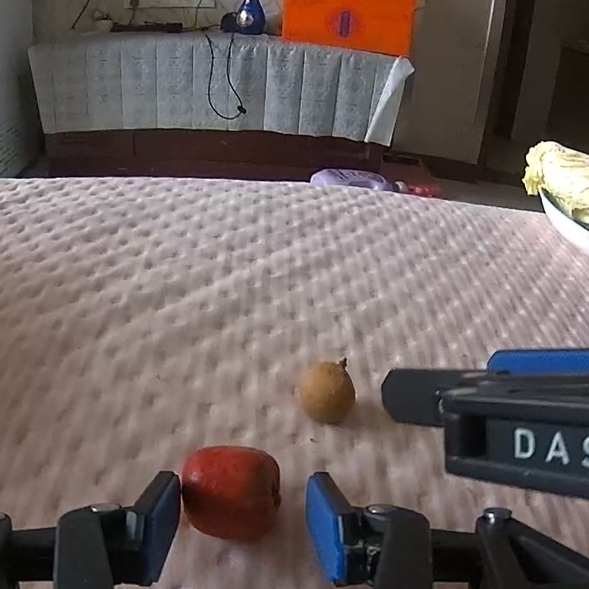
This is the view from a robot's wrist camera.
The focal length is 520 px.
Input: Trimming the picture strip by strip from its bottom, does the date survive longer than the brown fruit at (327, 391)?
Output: no
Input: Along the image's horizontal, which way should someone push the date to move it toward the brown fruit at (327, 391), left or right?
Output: right
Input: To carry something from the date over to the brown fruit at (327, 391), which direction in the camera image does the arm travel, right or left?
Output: right
